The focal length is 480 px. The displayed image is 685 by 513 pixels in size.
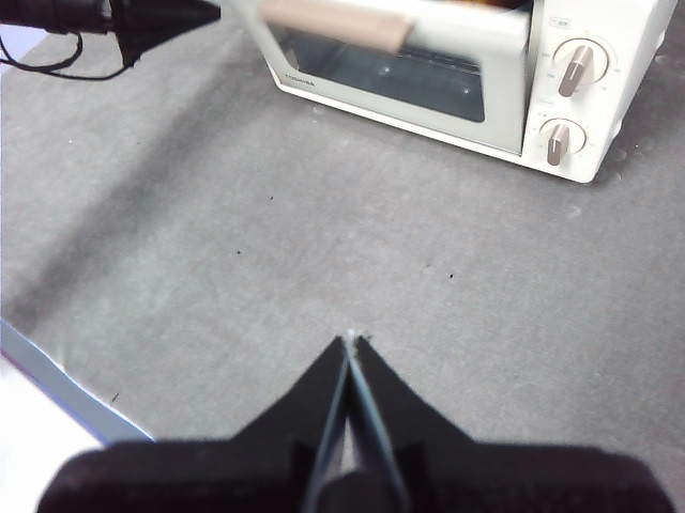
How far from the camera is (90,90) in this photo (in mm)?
689

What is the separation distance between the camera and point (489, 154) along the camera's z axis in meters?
0.47

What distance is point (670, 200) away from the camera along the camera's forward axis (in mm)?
437

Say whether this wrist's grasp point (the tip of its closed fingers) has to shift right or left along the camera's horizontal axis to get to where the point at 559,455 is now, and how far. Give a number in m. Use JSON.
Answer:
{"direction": "right", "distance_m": 0.024}

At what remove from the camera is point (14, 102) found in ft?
2.33

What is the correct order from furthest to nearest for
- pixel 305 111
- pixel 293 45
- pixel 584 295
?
pixel 305 111 > pixel 293 45 > pixel 584 295

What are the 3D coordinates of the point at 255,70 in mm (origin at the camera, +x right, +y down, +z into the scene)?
(-127, -246, 642)

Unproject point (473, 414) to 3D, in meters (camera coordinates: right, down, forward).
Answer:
(0.097, 0.126, 0.381)

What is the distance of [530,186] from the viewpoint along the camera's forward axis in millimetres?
472

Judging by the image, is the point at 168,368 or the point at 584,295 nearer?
the point at 584,295

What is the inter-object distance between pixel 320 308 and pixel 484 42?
0.860 feet

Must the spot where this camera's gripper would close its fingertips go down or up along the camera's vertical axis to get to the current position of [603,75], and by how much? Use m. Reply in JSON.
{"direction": "up", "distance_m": 0.150}

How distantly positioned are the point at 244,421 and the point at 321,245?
0.18m

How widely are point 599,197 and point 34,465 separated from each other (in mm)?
569

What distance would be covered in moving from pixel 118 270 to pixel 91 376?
4.52 inches

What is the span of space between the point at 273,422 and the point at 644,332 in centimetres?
39.1

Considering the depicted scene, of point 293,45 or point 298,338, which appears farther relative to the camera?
point 293,45

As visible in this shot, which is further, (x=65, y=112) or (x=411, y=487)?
(x=65, y=112)

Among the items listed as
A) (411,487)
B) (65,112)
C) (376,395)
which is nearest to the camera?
(411,487)

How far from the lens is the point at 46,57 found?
757 mm

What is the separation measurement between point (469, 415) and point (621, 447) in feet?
0.35

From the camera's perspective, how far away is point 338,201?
1.673 ft

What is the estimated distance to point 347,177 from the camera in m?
0.52

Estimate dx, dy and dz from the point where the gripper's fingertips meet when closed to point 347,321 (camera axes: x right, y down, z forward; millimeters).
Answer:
(-3, 35, 307)

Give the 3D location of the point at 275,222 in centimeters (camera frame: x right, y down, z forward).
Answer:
(-8.0, -3.4, 51.2)

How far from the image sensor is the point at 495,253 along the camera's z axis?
17.50 inches

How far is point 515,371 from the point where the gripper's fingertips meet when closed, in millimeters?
297
